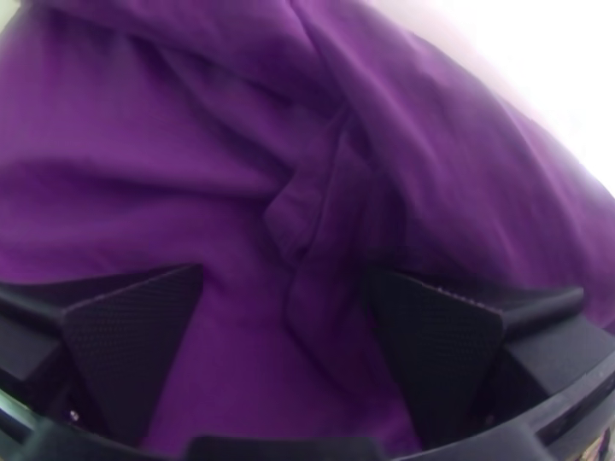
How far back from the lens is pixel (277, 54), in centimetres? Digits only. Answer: 9.7
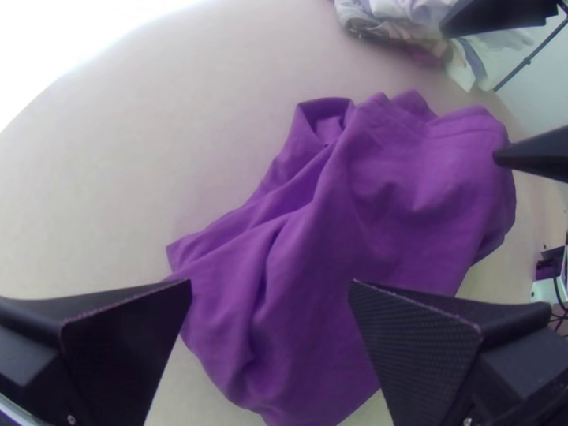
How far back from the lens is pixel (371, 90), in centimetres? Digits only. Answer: 29.1
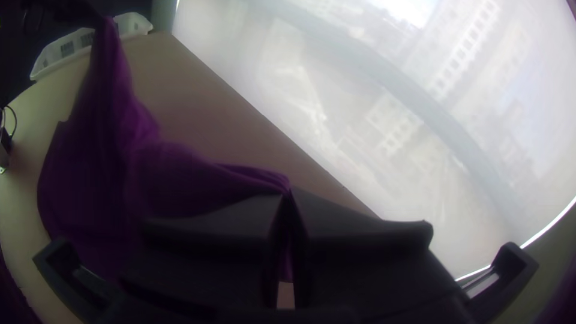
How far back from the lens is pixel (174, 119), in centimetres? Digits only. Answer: 37.2
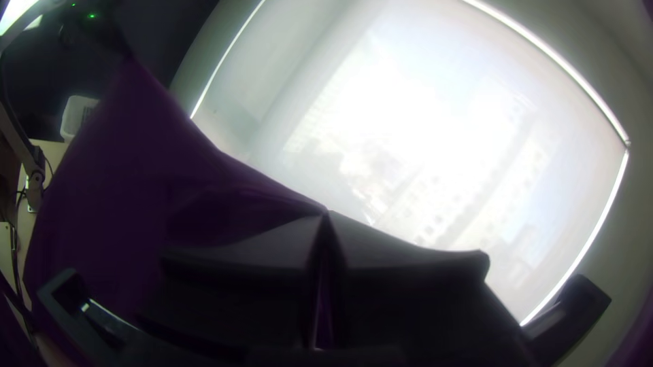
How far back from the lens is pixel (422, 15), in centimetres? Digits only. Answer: 74.1
